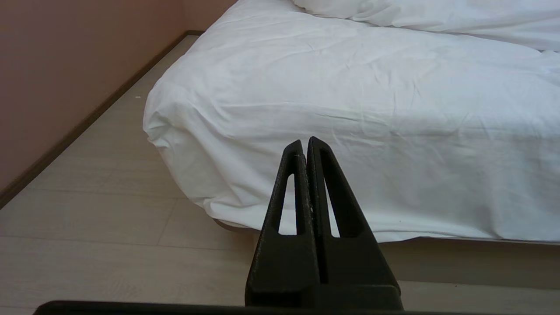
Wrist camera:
Prompt: Work out whether point (x=387, y=71) or point (x=362, y=14) is the more distant one. Answer in a sentence.
Response: Of the two, point (x=387, y=71) and point (x=362, y=14), the farther is point (x=362, y=14).

Prompt: Point (x=63, y=184) and point (x=403, y=124): which is further from the camera? Answer in a sentence.
Response: Between point (x=63, y=184) and point (x=403, y=124), the object deeper in the scene is point (x=63, y=184).

Prompt: I want the one farther from the camera, point (x=353, y=64) or point (x=46, y=46). Answer in a sentence.
Response: For point (x=353, y=64) versus point (x=46, y=46), the deeper object is point (x=46, y=46).

Prompt: Find the distance between point (x=362, y=14) and point (x=130, y=110). Answer in inches. A rough figure will do. Answer in a sentence.
Response: Measured point to point, point (x=362, y=14) and point (x=130, y=110) are 48 inches apart.

Prompt: depth of point (x=130, y=110)
Answer in inches. A rough figure will do. Answer in a sentence.
Response: The range from the camera to point (x=130, y=110) is 58 inches.

